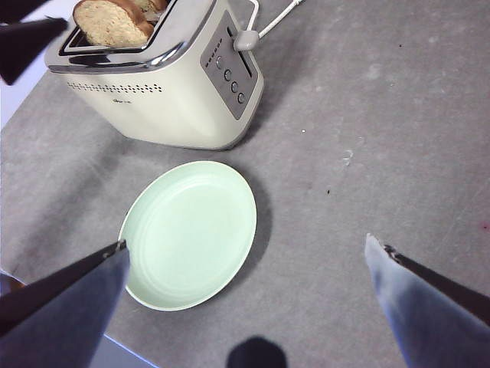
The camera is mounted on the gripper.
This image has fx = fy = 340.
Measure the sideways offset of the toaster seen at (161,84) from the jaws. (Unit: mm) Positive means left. +99
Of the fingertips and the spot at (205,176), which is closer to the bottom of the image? the fingertips
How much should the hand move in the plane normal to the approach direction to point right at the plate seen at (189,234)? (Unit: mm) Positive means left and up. [+80, -155]
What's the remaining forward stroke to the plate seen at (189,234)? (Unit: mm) 284
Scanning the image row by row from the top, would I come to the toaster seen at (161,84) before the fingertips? yes
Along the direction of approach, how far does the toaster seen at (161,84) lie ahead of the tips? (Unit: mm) 281
